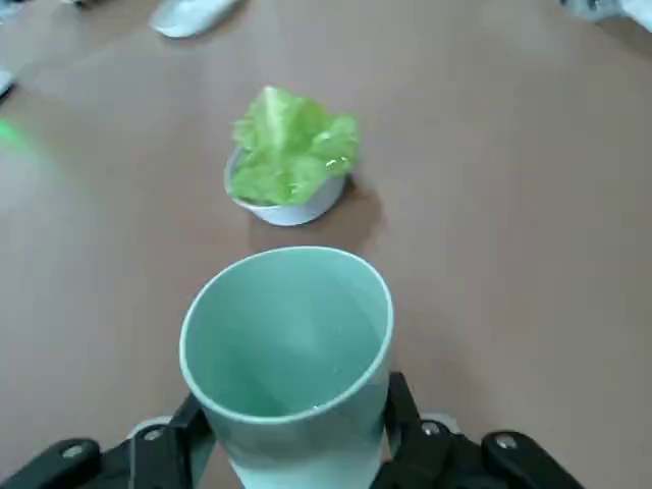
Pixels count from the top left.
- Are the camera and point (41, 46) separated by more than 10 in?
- Yes
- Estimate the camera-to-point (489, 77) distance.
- Its depth is about 16 in.
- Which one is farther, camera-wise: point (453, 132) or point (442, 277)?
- I'd go with point (453, 132).
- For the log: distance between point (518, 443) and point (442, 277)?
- roughly 9 in
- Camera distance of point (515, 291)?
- Estimated at 11 in.
